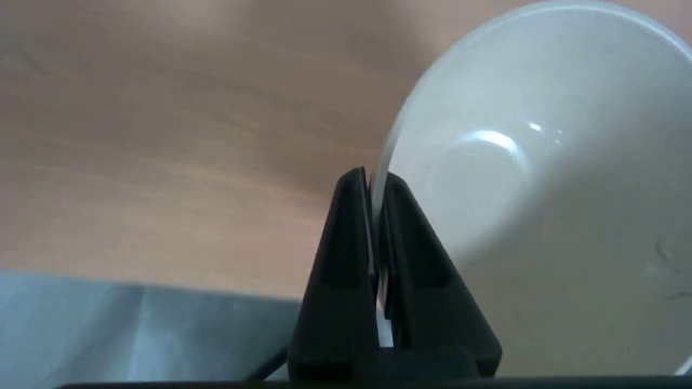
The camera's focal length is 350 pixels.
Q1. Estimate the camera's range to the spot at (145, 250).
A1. Approximately 18.9 cm.

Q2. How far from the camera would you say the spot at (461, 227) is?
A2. It's roughly 15.8 cm from the lens.

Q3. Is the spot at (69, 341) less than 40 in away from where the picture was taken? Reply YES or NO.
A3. YES

